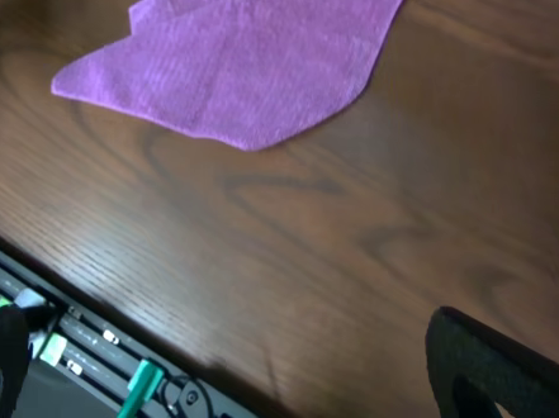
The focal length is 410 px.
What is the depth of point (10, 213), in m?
0.421
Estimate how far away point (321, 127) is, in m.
0.391
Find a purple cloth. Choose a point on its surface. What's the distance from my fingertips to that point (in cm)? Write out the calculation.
Where the fingertips would meet: pixel (221, 339), depth: about 9.5 cm
Purple cloth: pixel (246, 62), depth: about 40.9 cm
Ahead = object depth - fingertip depth = 40.9 - 9.5 = 31.4 cm
Right of the fingertips: about 2.5 cm
Down from the fingertips: about -16.0 cm
Total distance = sqrt(ahead^2 + right^2 + down^2) = sqrt(31.4^2 + 2.5^2 + (-16.0)^2) = 35.3 cm
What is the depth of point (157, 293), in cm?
38.4
